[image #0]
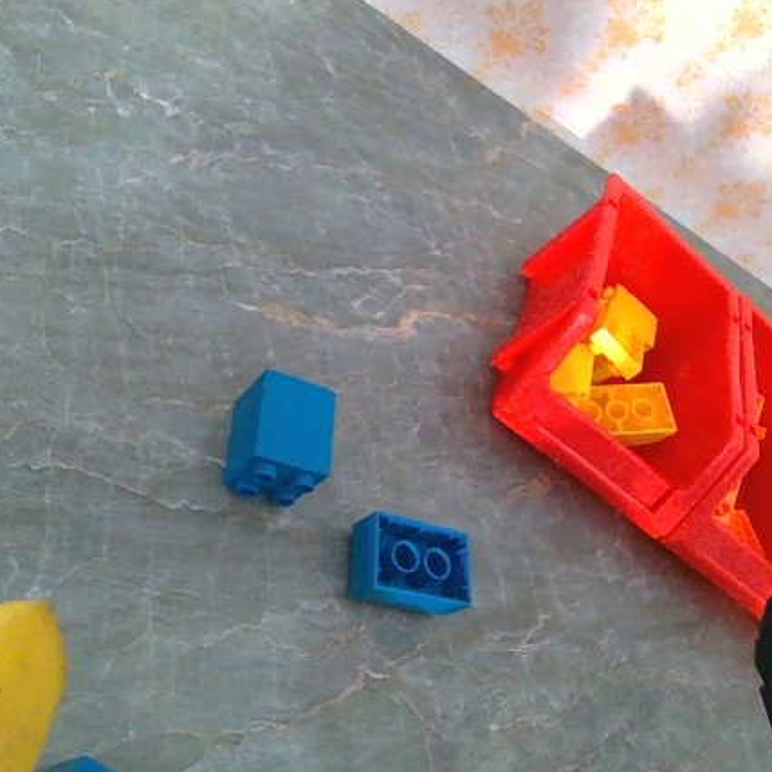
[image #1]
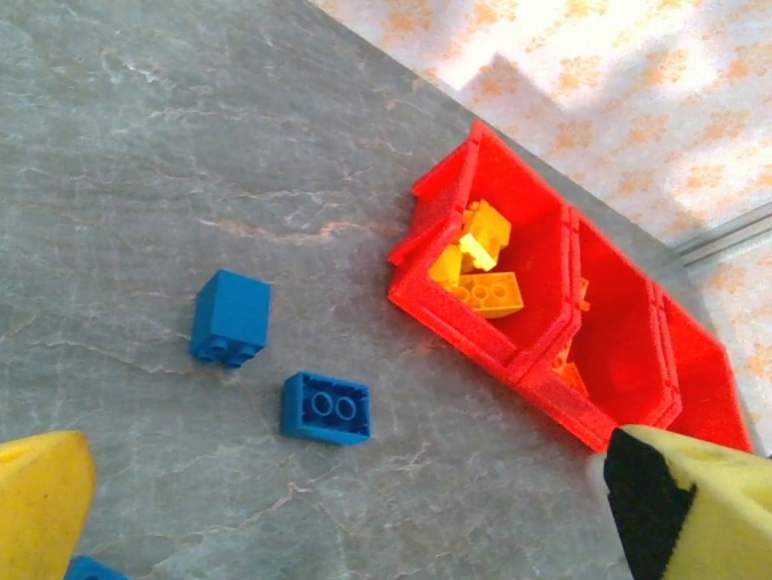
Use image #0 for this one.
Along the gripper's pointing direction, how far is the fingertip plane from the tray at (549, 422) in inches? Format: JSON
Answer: {"estimate_in": 9.5}
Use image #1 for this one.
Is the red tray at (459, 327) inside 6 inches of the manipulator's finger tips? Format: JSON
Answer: {"estimate": false}
